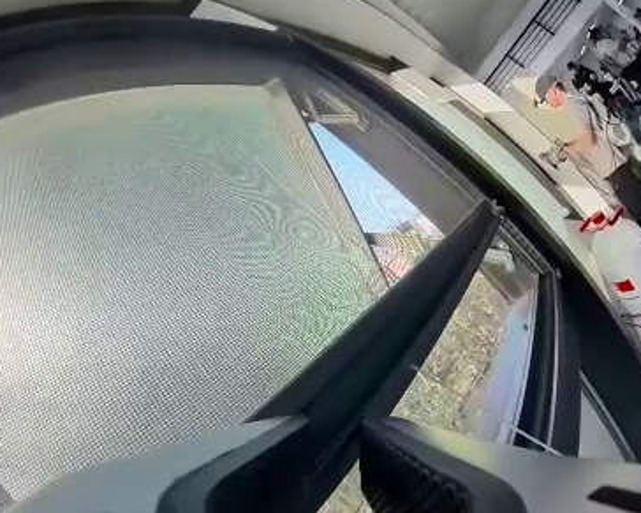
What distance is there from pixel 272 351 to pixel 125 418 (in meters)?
0.250

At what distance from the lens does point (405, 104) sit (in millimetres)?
483

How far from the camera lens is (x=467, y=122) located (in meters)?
1.629

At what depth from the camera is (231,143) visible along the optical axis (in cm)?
52.8

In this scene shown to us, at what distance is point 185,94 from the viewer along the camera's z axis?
49.3cm

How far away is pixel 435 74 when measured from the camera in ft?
8.166

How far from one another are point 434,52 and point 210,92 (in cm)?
262.8

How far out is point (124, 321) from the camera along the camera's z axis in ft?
1.058

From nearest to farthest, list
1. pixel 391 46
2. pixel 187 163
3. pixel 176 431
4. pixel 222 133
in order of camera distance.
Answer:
pixel 176 431 < pixel 187 163 < pixel 222 133 < pixel 391 46

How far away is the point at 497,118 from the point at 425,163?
8.757 ft

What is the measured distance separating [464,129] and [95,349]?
2.048m

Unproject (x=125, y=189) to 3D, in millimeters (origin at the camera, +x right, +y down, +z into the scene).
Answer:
(-310, -113, 377)

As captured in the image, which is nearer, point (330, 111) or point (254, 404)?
point (254, 404)

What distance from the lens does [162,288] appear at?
37.1cm

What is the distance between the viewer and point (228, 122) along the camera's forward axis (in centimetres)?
53.9

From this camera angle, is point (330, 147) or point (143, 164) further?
point (330, 147)

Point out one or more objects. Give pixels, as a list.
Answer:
- mesh [120,281]

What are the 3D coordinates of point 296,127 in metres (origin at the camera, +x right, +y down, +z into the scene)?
(-0.058, -0.311, 0.622)
